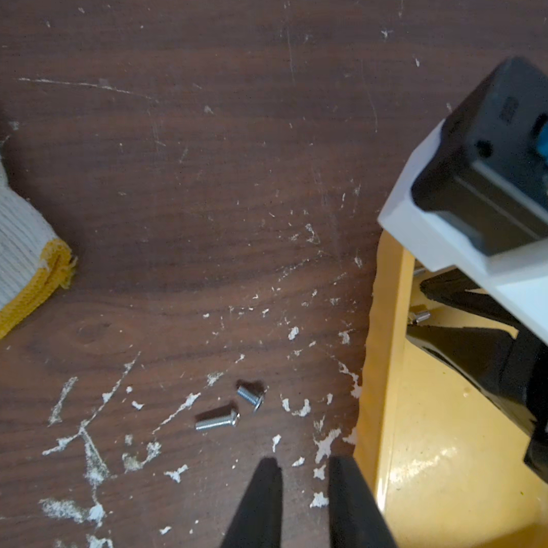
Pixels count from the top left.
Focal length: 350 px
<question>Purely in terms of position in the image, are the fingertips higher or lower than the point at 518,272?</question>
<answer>Lower</answer>
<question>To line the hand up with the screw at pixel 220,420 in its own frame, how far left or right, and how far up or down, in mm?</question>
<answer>Left 45 millimeters, down 65 millimeters</answer>
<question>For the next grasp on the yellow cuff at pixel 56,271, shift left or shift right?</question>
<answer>Left</answer>
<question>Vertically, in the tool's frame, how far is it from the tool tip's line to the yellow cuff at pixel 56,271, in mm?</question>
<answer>Up 13 millimeters</answer>
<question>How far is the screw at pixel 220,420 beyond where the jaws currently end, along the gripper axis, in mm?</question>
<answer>76 millimeters</answer>
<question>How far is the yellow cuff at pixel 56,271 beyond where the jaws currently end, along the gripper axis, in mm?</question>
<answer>94 millimeters</answer>
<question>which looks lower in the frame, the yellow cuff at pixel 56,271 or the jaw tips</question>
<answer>The jaw tips</answer>
